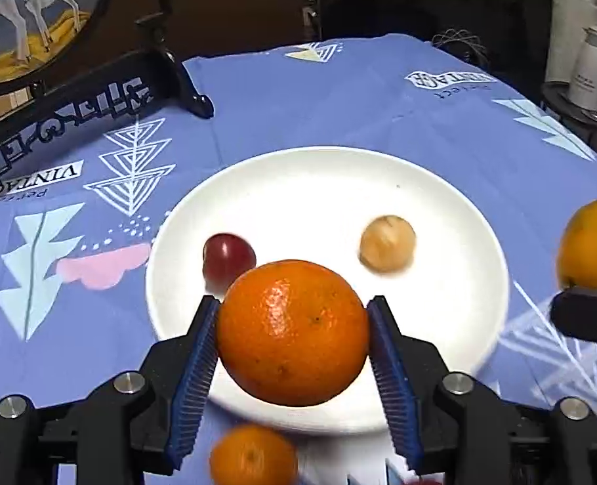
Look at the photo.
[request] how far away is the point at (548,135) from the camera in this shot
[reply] From where the picture was taken, the point at (548,135) is about 16.4 inches away.
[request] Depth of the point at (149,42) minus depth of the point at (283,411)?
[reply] The additional distance from the camera to the point at (149,42), beyond the point at (283,411), is 9.5 inches.
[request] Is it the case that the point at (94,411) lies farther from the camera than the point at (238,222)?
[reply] no
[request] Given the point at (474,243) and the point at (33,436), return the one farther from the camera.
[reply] Comparing the point at (33,436) and the point at (474,243), the more distant object is the point at (474,243).
